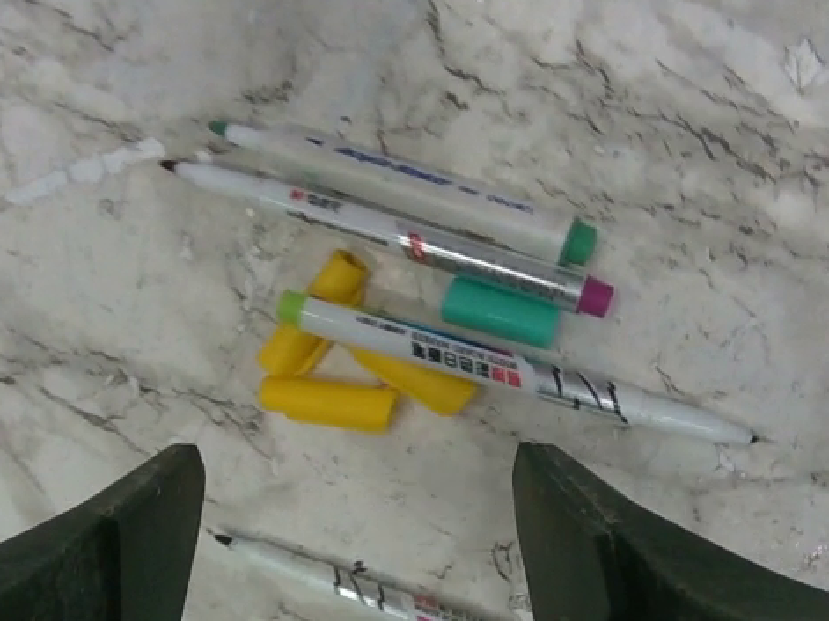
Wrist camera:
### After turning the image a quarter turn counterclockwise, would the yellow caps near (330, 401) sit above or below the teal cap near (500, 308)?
below

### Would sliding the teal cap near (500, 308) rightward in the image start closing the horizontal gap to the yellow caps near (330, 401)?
no

